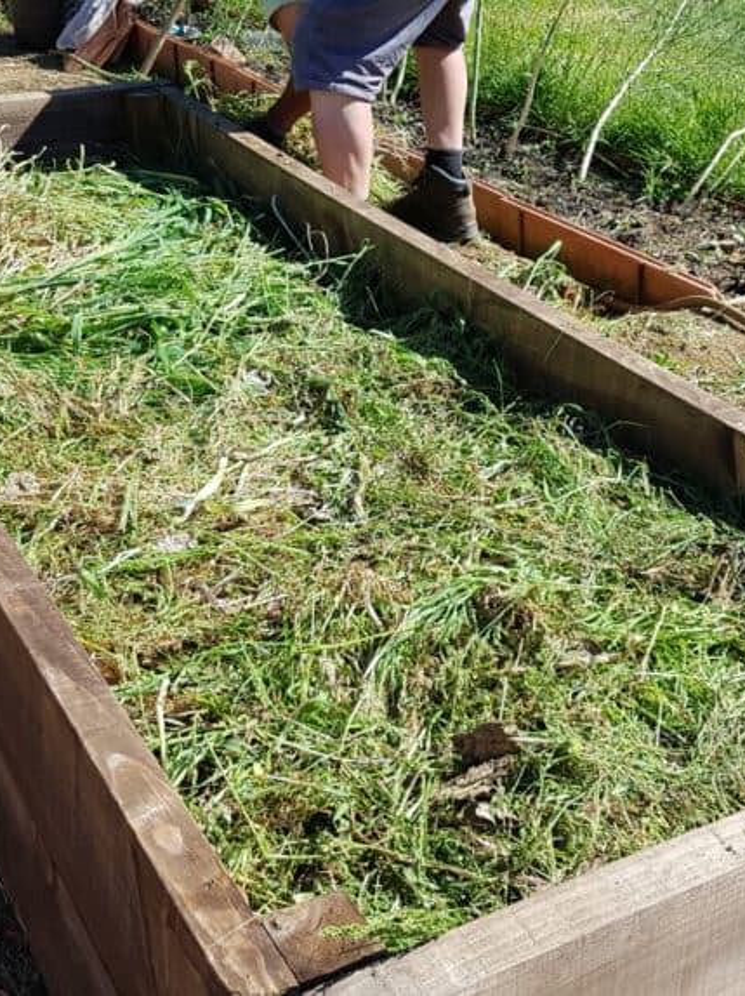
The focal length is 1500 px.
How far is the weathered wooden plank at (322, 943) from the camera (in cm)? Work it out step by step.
Edge pixels: (278, 952), (362, 916)
Physical size ~ 8.4 cm
Apparent size = sqrt((362 - 278)**2 + (952 - 916)**2) = 91 px
Depth = focal length * physical size / apparent size = 1500 * 8.4 / 91 = 138.5 cm
